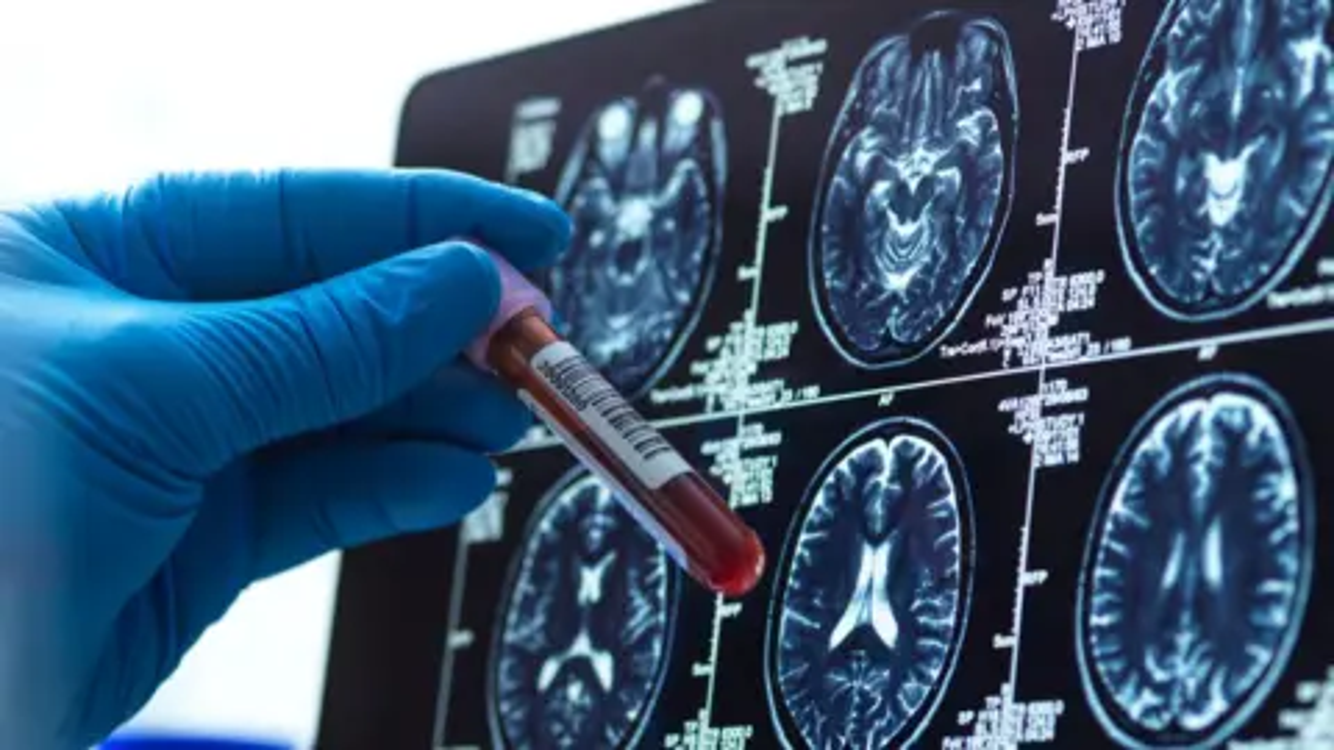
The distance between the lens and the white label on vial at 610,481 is 56.7cm.
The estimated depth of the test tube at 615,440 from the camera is 56.3cm.
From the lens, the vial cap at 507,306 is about 60.0cm away.
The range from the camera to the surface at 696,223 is 63.9cm.
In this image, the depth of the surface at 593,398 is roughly 57.0cm.
